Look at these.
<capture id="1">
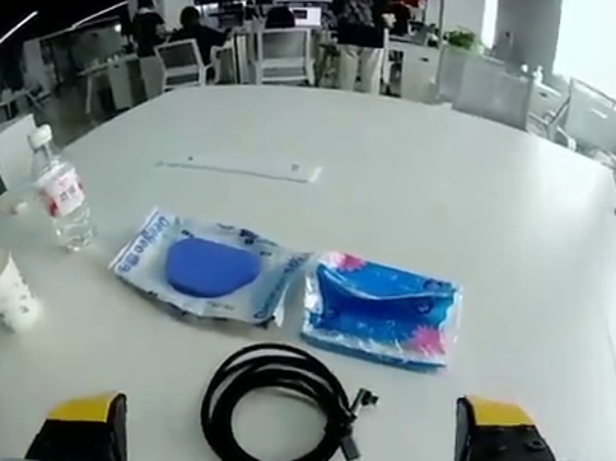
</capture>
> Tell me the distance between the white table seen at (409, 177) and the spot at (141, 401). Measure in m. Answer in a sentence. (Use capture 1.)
The distance is about 0.475 m.
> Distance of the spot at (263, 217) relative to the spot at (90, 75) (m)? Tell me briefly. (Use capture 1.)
4.946 m or so.
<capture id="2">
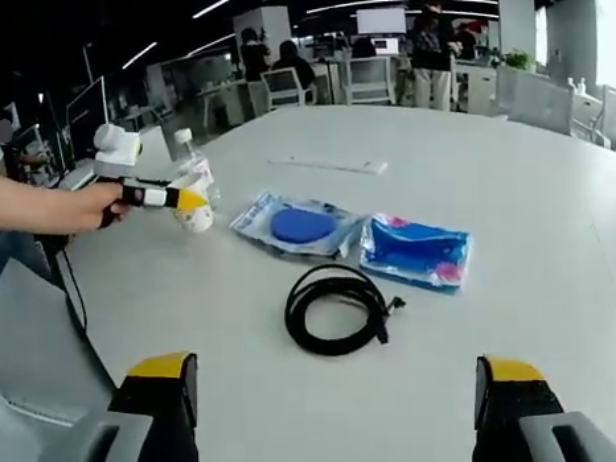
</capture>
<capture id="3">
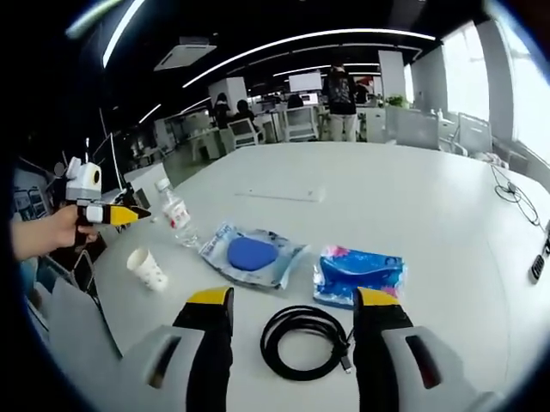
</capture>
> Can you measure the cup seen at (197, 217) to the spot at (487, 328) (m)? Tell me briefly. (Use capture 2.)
~0.433 m
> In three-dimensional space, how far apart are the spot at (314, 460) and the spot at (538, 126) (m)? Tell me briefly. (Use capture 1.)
2.309 m or so.
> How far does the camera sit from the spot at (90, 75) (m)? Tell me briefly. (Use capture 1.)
Somewhere near 3.490 m.
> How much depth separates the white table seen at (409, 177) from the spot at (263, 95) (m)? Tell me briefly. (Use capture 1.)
Roughly 0.389 m.
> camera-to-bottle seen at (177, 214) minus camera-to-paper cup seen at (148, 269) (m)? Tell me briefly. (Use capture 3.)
0.087 m.
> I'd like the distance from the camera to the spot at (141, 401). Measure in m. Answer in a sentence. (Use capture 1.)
The spot at (141, 401) sits about 0.208 m away.
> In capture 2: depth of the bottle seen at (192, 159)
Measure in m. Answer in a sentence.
Its depth is about 0.457 m.
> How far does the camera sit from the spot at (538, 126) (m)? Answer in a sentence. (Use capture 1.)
The depth is 1.651 m.
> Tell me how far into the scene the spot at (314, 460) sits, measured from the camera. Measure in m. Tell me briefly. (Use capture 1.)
Roughly 0.174 m.
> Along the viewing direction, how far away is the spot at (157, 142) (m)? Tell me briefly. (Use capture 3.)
3.925 m, roughly.
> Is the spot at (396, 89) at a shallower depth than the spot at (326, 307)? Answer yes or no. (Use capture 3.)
no
